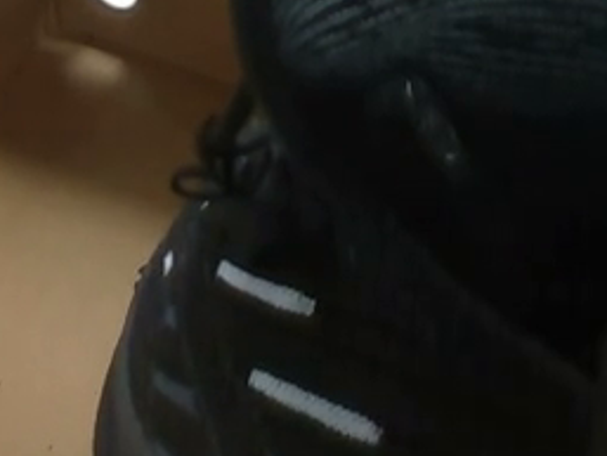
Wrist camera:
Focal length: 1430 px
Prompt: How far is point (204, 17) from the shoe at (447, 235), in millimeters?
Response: Roughly 418 mm

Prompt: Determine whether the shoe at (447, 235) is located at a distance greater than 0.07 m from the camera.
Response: Yes

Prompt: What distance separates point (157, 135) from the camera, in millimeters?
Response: Roughly 582 mm

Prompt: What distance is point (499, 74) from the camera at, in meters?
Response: Roughly 0.153 m

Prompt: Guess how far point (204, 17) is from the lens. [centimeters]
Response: Roughly 57.0 cm

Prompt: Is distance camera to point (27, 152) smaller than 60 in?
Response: Yes

